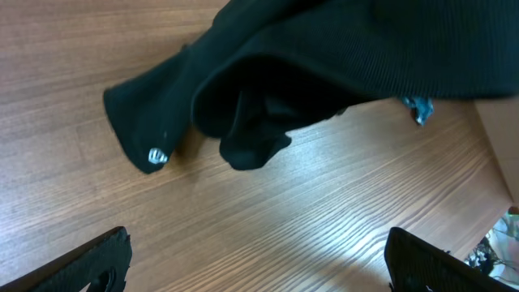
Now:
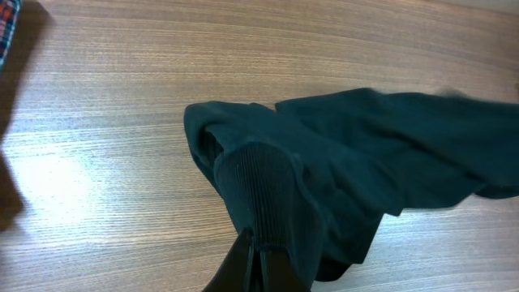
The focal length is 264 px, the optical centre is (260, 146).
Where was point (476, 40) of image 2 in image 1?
out of view
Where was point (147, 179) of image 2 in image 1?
out of view
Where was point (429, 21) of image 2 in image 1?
out of view
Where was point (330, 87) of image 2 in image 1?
[165, 37]
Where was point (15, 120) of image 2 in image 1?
out of view
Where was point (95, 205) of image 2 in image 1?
out of view
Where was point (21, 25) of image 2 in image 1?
out of view
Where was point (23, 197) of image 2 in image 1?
out of view
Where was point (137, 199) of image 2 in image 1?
out of view
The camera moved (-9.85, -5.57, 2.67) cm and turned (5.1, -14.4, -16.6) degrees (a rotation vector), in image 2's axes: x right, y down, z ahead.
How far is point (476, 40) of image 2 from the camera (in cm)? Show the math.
Same point in image 1: out of view, so can't triangulate
Estimated depth ≈ 49.3 cm
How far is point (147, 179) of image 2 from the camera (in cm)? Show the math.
Same point in image 1: out of view, so can't triangulate
Estimated depth ≈ 30.7 cm
